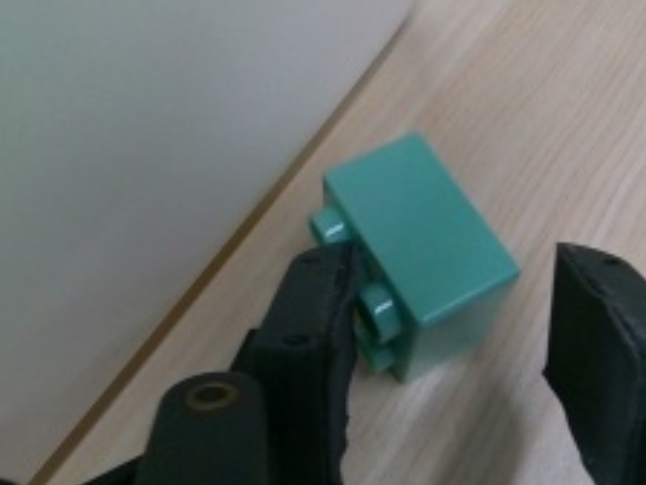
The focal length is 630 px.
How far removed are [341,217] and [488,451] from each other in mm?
53

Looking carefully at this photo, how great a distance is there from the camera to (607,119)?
14.9cm

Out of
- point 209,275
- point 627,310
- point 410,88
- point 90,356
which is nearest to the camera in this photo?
point 627,310

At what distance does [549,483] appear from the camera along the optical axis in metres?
0.109

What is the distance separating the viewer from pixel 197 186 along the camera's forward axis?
9.9cm

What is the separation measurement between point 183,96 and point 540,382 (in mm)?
83

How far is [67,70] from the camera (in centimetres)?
6.5

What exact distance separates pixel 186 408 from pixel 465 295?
0.040 meters

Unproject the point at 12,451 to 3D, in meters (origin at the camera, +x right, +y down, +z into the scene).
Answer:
(-0.044, 0.030, 0.095)

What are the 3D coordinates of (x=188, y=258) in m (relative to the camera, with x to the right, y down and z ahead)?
(-0.022, 0.003, 0.109)

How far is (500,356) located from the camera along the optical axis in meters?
0.121

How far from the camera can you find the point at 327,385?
0.240 ft

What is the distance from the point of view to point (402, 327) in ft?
0.296

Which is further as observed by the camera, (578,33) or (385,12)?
(578,33)

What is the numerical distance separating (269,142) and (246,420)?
0.204 ft

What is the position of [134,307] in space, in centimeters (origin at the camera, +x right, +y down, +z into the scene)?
(-2.9, 1.0, 10.2)

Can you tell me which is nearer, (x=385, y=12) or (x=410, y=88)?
(x=385, y=12)

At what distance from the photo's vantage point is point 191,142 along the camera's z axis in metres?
0.091

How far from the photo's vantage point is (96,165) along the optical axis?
0.076 metres

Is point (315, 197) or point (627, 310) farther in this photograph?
point (315, 197)

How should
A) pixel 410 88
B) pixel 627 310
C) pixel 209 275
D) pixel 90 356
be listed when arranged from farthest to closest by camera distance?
pixel 410 88 > pixel 209 275 > pixel 90 356 > pixel 627 310

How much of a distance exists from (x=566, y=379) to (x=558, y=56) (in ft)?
0.329

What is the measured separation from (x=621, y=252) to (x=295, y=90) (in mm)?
78
